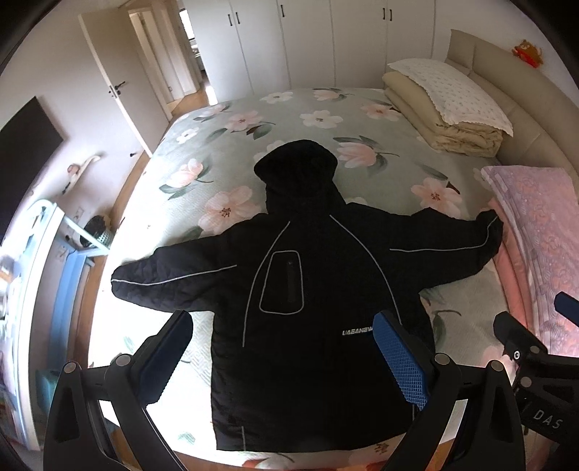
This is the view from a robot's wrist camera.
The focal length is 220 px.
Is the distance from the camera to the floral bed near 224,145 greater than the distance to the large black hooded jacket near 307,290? yes
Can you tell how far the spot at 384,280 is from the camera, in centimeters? It's 50.1 centimeters away.
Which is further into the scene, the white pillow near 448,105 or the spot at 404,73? The spot at 404,73 is more distant.
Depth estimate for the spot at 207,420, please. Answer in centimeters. 39.3 centimeters from the camera.
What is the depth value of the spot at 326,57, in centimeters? 133.8 centimeters, roughly.
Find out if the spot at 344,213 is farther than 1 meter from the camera no
